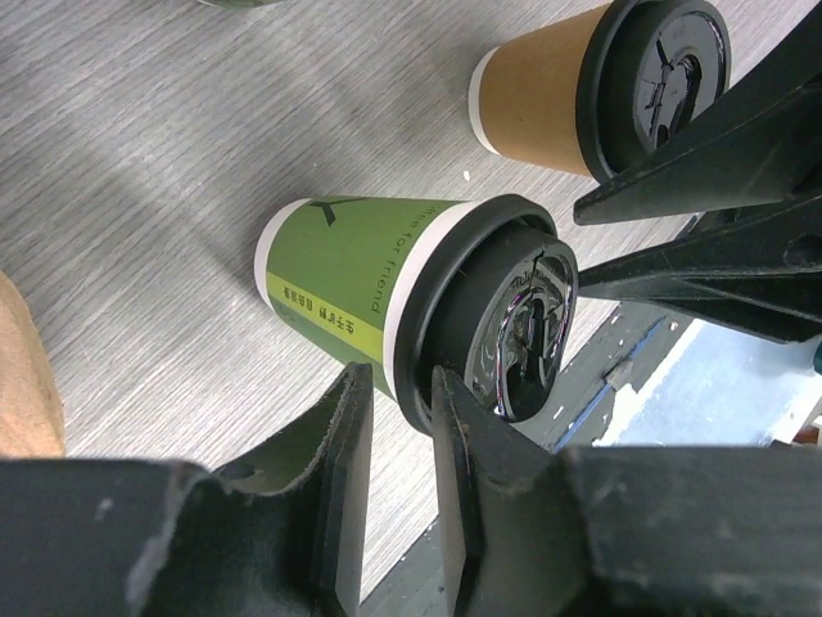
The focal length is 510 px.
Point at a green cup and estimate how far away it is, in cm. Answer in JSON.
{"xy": [366, 275], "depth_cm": 16.8}
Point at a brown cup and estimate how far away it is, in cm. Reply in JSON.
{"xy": [583, 95], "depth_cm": 20.7}
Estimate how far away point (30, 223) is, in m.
0.187
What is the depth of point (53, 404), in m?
0.149
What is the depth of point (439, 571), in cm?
38.6
